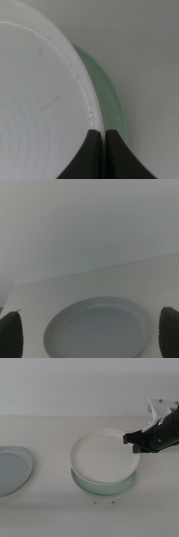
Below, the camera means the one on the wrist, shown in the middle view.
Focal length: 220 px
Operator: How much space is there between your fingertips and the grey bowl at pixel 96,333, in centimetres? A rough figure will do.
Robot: 30 cm
